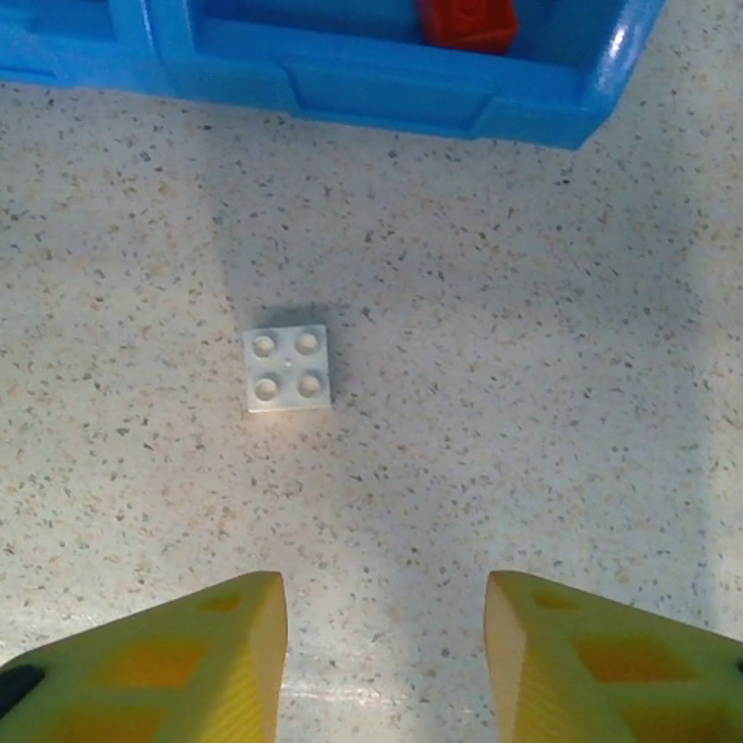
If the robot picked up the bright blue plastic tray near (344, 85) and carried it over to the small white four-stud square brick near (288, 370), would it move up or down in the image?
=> down
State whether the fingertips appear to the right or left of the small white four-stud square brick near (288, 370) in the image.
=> right
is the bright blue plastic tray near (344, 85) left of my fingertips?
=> yep
